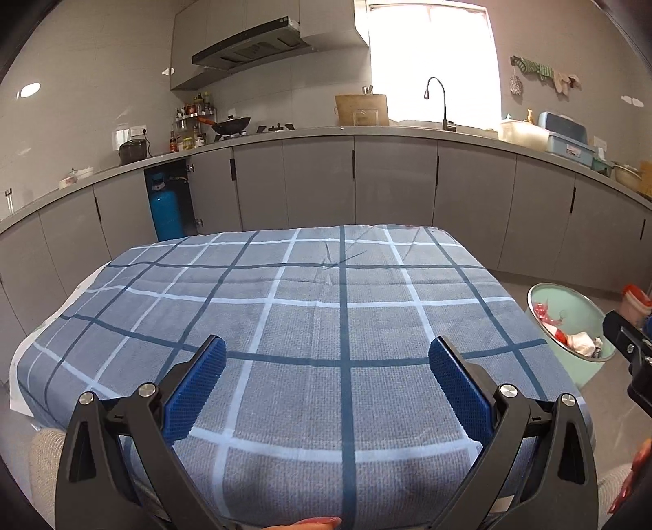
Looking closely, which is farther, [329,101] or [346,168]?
[329,101]

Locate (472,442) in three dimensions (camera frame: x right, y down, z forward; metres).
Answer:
(0.127, 0.151, 0.150)

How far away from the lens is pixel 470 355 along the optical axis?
0.796 feet

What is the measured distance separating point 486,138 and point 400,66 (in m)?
0.918

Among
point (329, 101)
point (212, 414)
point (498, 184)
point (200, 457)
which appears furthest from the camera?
point (329, 101)

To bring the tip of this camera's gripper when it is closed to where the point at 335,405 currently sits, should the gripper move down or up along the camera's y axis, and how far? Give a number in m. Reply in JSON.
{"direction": "down", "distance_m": 0.092}

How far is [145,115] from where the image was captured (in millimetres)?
1484

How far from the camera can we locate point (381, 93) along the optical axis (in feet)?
4.721

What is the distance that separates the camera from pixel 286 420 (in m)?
0.193

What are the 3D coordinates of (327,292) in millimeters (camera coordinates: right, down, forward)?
(2, 36, 374)

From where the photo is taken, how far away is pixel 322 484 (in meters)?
0.138

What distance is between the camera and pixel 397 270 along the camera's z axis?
42.2 centimetres

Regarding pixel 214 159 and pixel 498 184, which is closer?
pixel 498 184

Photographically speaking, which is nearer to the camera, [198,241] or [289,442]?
[289,442]

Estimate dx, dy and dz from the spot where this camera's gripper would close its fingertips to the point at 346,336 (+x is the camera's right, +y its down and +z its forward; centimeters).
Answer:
(2.4, 4.7, 16.2)

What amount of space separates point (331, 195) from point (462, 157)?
29.15 inches

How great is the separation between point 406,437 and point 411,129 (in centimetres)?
124.0

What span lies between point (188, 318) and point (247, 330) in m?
0.104

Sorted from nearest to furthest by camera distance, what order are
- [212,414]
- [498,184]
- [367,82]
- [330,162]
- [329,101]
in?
[212,414]
[498,184]
[330,162]
[367,82]
[329,101]

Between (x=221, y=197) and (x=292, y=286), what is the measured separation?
1537 mm

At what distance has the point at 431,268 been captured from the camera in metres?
0.424

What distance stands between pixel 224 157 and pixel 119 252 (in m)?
0.940

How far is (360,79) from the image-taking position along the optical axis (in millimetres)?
1434

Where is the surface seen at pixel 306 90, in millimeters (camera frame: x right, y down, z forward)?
(-158, -1383, 1600)

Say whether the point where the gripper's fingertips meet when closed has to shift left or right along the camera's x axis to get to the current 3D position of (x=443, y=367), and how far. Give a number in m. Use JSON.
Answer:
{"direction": "right", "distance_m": 0.051}

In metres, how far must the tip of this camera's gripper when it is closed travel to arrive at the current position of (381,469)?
0.130

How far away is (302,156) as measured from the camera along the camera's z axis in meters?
1.322
